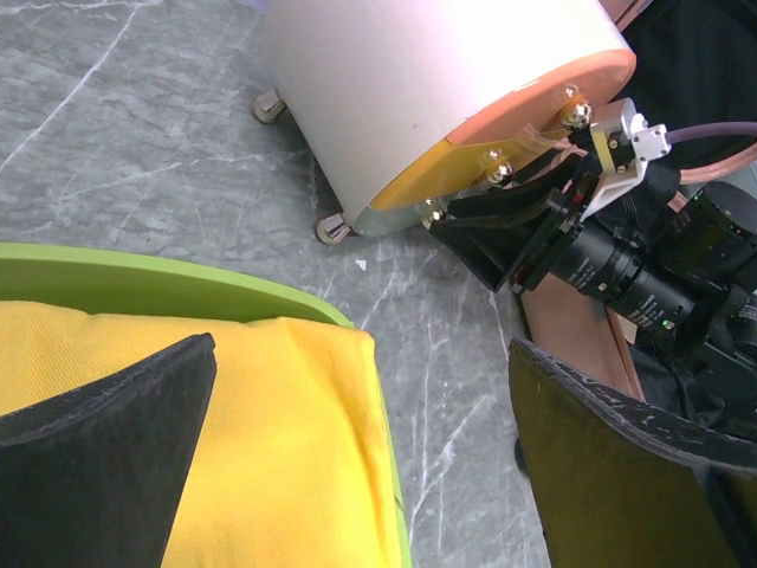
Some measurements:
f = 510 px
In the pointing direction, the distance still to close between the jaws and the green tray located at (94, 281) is 8 centimeters.
